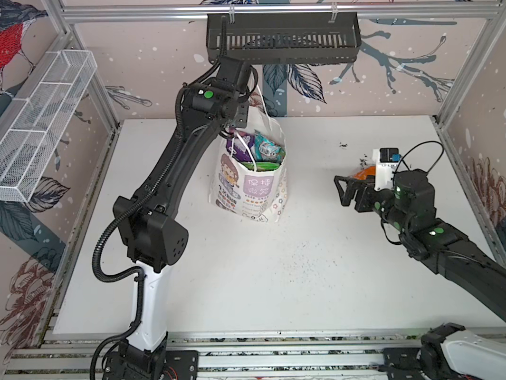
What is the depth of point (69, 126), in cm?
80.4
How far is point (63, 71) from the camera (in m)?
0.921
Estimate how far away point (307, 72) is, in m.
1.137
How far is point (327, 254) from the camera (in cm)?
91.6
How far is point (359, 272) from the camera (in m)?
0.891
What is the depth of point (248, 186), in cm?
82.0
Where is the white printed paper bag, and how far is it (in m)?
(259, 196), 0.845 m
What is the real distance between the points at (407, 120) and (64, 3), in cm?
112.6
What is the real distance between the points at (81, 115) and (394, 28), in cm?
98.7
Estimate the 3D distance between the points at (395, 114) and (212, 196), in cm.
73.1
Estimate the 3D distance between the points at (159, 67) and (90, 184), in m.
0.439
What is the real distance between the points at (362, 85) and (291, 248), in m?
0.601
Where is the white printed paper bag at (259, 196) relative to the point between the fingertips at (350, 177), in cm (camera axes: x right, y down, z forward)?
-22.1, 4.6, 1.4
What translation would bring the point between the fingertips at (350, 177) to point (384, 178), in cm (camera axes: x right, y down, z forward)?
4.4, -0.6, -10.2
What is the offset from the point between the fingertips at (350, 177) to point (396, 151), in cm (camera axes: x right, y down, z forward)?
6.7, -6.4, -10.9
